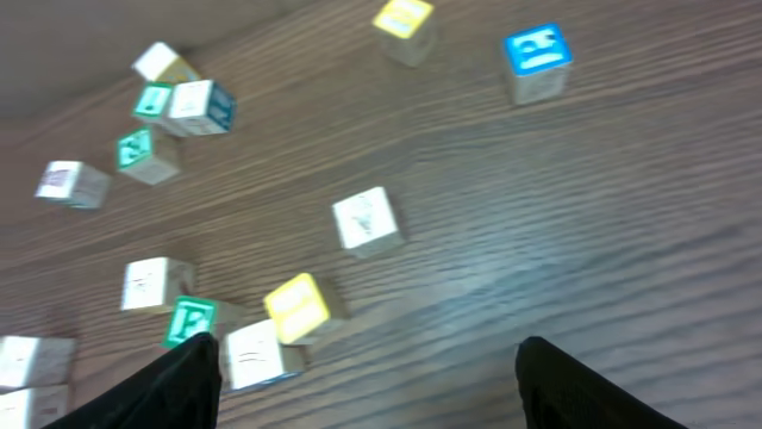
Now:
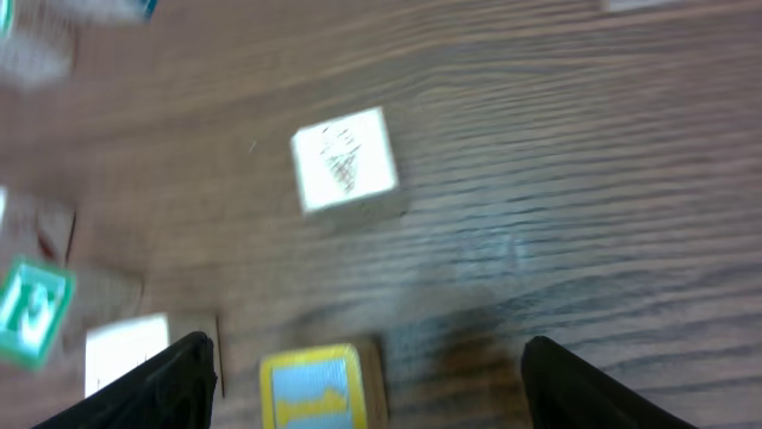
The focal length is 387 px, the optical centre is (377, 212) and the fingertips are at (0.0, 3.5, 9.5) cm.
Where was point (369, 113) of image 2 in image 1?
[376, 189]
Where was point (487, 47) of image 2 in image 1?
[446, 133]
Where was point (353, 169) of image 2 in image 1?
[370, 222]
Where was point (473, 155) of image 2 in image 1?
[444, 204]
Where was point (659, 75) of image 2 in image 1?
[551, 142]
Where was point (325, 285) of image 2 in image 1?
[360, 293]
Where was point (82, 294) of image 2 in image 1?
[219, 313]
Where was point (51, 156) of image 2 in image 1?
[176, 231]
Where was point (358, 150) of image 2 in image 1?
[372, 211]
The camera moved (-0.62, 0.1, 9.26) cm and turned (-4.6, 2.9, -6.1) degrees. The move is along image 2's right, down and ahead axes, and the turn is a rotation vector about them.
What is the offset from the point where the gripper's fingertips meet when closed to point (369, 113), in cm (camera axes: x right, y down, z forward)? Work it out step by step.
Same point in image 1: (376, 189)
Lens distortion: small
Corrected for the turn = (376, 189) rotated by (4.6, -2.9, 6.1) degrees = (360, 157)
Disparity in y = 157 − 113 = 44 px
Pixels from centre = 157 − 212 = -55 px
Depth = (focal length × move down − pixels from centre × move ahead) ÷ disparity = (387 × 0.1 − (-55) × 9.26) ÷ 44 = (38.7 − (-509.3)) ÷ 44 = 548 ÷ 44 = 12.5 cm
Right of the camera = (x − centre x) × depth ÷ focal length = (369 − 377) × 12.5 ÷ 387 = -0.3 cm
Down from the camera = (y − centre y) × depth ÷ focal length = (113 − 212) × 12.5 ÷ 387 = -3.2 cm
From the fingertips = (right, down, depth) − fingertips = (-0.3, -3.2, 12.5) − (0.0, 3.5, 9.5) = (-0.3, -6.7, 3.0) cm
Between the fingers? no
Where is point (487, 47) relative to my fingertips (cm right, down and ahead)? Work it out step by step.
Same point in image 1: (446, 133)
Lens distortion: small
Corrected for the turn = (446, 133) rotated by (4.6, -2.9, 6.1) degrees = (437, 108)
Disparity in y = 108 − 47 = 61 px
Pixels from centre = 108 − 212 = -104 px
Depth = (focal length × move down − pixels from centre × move ahead) ÷ disparity = (387 × 0.1 − (-104) × 9.26) ÷ 61 = (38.7 − (-963.04)) ÷ 61 = 1001.74 ÷ 61 = 16.4 cm
Right of the camera = (x − centre x) × depth ÷ focal length = (487 − 377) × 16.4 ÷ 387 = 4.7 cm
Down from the camera = (y − centre y) × depth ÷ focal length = (47 − 212) × 16.4 ÷ 387 = -7.0 cm
From the fingertips = (right, down, depth) − fingertips = (4.7, -7.0, 16.4) − (0.0, 3.5, 9.5) = (4.7, -10.5, 6.9) cm
Between the fingers? no
